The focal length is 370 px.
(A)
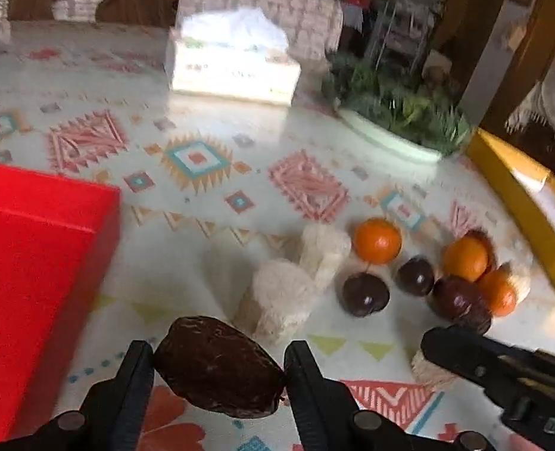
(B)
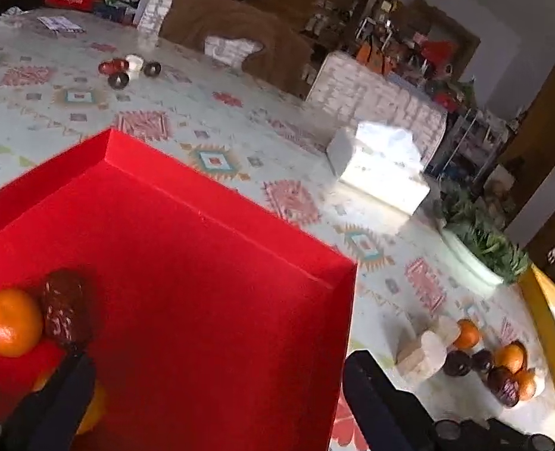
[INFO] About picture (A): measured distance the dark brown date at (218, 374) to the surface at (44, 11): 94 centimeters
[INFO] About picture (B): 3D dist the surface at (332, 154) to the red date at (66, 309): 44 centimeters
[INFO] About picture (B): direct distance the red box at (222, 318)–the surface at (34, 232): 14 centimeters
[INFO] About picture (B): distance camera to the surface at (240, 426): 17 centimeters
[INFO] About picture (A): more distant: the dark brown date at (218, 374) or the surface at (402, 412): the surface at (402, 412)
